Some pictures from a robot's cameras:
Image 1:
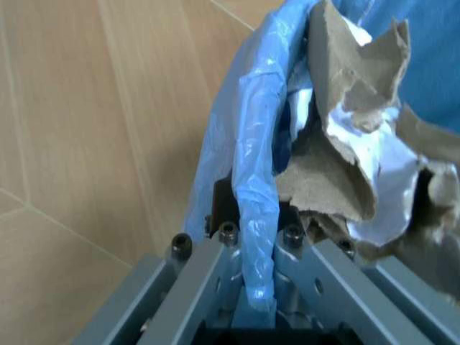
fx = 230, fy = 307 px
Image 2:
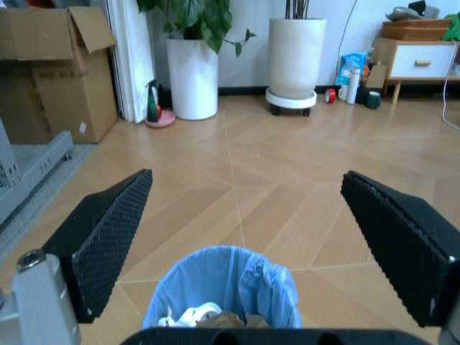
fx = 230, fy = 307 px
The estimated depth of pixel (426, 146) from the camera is 55.8 inches.
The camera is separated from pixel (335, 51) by 83.3 inches.
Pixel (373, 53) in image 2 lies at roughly 81.8 inches from the camera.
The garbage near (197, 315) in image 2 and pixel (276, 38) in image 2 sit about 60.1 inches from each other.
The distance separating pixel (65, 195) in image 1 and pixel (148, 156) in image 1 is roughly 5.0 inches.
